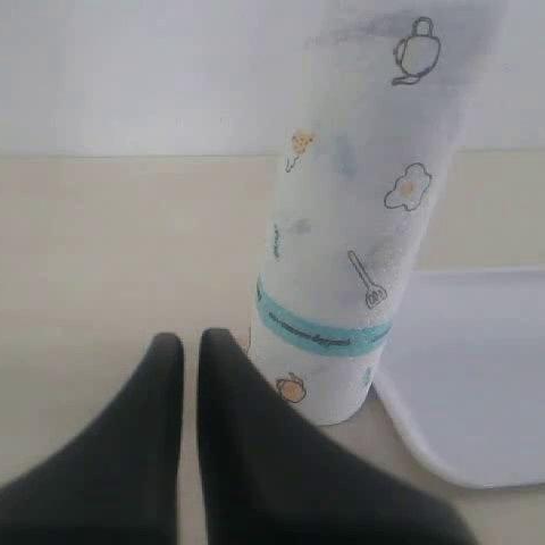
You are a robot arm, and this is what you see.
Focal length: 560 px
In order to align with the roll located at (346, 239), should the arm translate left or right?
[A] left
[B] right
B
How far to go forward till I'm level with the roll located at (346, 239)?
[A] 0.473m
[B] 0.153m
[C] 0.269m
B
